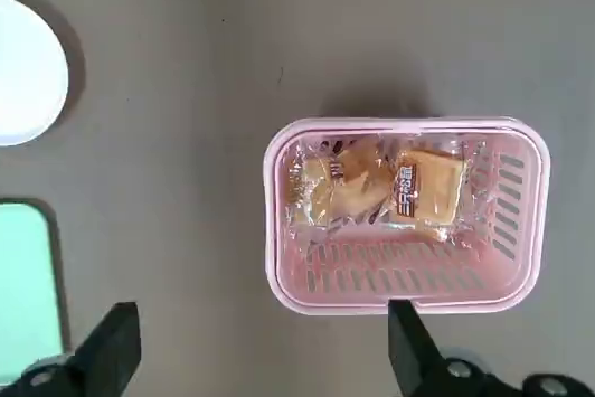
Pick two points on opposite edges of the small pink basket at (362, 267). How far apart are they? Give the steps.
Real span ≈ 27.6 cm
Edge pixels: (267, 217), (545, 215)
Span in the image = √((545 − 267)² + (217 − 215)²) = 278 px
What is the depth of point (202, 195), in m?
0.58
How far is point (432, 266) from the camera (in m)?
0.51
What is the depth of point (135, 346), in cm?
13.9
